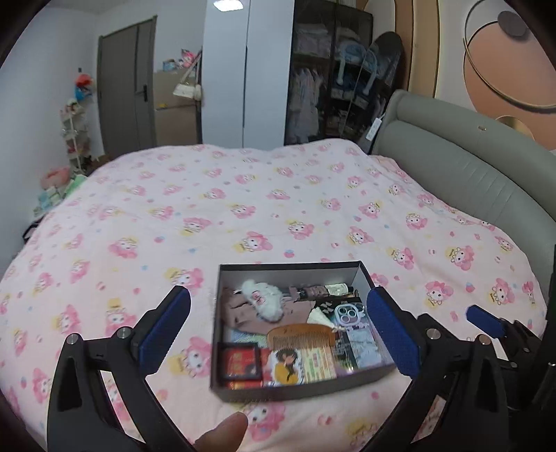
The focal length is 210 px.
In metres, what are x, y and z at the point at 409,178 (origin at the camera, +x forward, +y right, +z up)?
(0.920, 0.681, 0.250)

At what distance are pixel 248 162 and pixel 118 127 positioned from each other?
7.072 ft

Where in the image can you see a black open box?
[288, 392]

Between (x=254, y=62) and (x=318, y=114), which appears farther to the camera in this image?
(x=318, y=114)

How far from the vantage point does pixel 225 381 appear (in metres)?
0.265

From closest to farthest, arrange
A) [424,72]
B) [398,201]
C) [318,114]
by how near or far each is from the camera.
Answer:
[398,201], [424,72], [318,114]

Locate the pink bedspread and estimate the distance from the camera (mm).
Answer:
(243, 209), 721 mm

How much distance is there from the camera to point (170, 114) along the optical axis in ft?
5.405

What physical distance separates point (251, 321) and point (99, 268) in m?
0.425

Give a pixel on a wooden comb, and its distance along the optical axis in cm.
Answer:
(301, 338), 33.9 cm

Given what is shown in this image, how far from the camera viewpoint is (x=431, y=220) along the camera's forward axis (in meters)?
0.589

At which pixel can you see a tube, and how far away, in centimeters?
(318, 291), 42.8 centimeters

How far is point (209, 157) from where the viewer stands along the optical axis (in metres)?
1.041

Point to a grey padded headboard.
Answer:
(469, 167)

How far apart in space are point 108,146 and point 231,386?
2934 mm

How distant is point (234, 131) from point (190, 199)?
1.316 meters

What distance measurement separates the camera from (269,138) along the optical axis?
1883 millimetres

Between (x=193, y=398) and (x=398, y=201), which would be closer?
(x=193, y=398)

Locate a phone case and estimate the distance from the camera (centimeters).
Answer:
(348,315), 37.5 centimeters

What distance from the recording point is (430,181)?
85.8cm

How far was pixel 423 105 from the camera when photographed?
91.3 cm

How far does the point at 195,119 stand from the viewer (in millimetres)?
1722

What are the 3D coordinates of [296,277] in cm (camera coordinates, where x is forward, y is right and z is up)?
(43.3, 4.1, -10.3)
